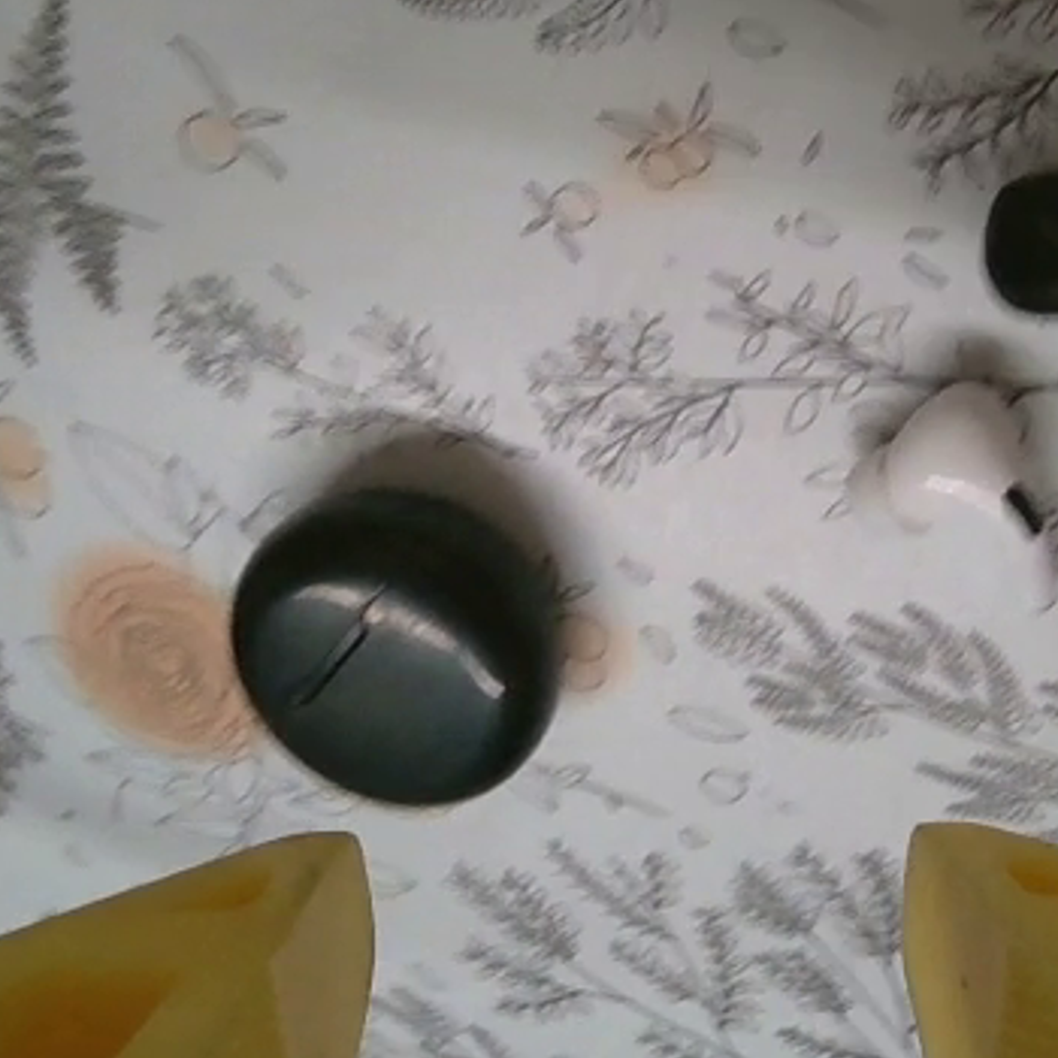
In Hebrew reading order, which of the small black stemmed earbud located at (1053, 264) or the black round disc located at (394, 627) would be read first? -> the small black stemmed earbud
Pushing the black round disc over toward the small black stemmed earbud located at (1053, 264): right or left, camera view? -> right
